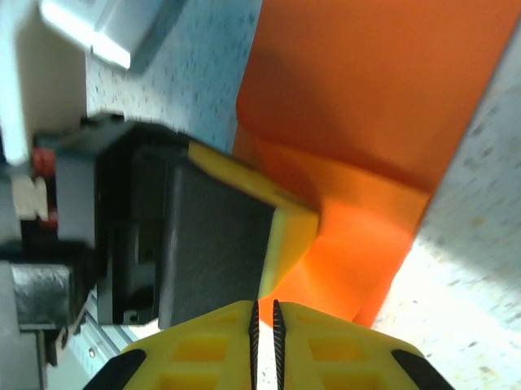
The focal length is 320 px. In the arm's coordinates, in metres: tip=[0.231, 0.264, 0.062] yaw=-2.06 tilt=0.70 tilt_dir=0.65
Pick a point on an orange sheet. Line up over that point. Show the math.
Orange sheet: at (361, 93)
Spot straight below the gripper: (344, 259)
Gap right in the picture ≈ 0.004 m
Gap up in the picture ≈ 0.068 m
Picture right, in the arm's axes = (cos(yaw), sin(yaw)) = (cos(-2.06), sin(-2.06)) = (-0.470, -0.883)
Picture up, in the arm's axes = (-sin(yaw), cos(yaw)) = (0.883, -0.470)
Move = gap right × picture right + gap up × picture up = 0.004 × (-0.470, -0.883) + 0.068 × (0.883, -0.470) = (0.058, -0.035) m
New position = tip + move = (0.231, 0.264) + (0.058, -0.035) = (0.289, 0.229) m
Distance to move = √(0.058² + (-0.035)²) = 0.068 m
Already lined up (within 0.02 m)? 0.068 ≥ 0.02, so no
